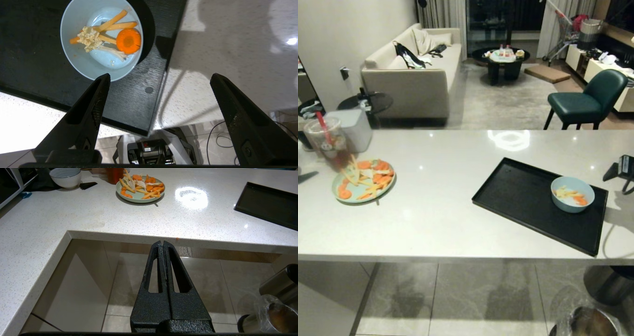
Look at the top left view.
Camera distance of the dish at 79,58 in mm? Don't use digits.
two hundred twenty-nine millimetres
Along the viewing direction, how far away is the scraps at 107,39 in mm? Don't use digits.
two hundred twenty-four millimetres
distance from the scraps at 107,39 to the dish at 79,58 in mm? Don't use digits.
fifty-three millimetres
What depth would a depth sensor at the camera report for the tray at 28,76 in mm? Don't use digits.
two hundred eighty millimetres
